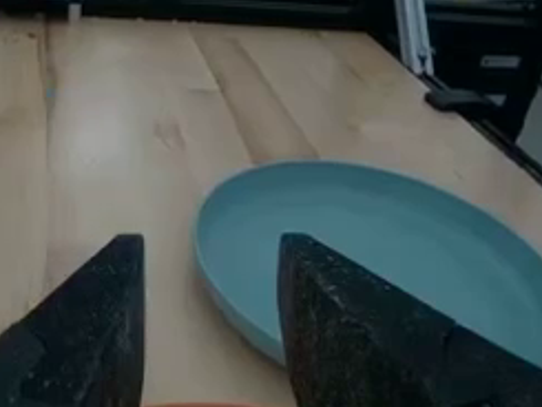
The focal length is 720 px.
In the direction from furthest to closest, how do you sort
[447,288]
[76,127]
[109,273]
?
[76,127], [447,288], [109,273]

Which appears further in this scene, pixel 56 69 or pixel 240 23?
pixel 240 23

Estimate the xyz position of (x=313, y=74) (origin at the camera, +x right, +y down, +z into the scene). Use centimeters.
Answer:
(3.6, -11.6, 64.7)

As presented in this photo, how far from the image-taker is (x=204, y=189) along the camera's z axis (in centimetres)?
44.3

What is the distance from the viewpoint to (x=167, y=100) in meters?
0.544

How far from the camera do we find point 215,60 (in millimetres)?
634

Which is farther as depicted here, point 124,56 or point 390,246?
point 124,56

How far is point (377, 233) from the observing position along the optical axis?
1.409 feet

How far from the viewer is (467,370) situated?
7.0 centimetres

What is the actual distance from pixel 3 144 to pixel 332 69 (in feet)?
1.092

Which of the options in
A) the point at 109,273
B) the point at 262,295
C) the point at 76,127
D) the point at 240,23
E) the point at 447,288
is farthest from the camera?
the point at 240,23

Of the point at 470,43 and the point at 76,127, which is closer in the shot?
the point at 76,127

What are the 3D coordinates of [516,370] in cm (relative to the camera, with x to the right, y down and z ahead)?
(2.2, 1.5, 7.1)

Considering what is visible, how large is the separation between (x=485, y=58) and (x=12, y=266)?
1.986 feet

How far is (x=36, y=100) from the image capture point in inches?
19.80

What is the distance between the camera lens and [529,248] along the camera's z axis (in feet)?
1.356

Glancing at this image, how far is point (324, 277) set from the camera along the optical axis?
0.092 m

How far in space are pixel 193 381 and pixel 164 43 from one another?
1.371 feet

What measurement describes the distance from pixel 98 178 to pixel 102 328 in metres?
0.367

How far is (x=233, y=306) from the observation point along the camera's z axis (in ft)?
1.066

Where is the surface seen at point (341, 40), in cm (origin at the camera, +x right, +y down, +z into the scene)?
(7.1, -16.8, 74.6)

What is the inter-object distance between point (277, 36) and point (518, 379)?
2.242 ft

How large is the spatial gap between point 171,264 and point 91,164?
0.108 m
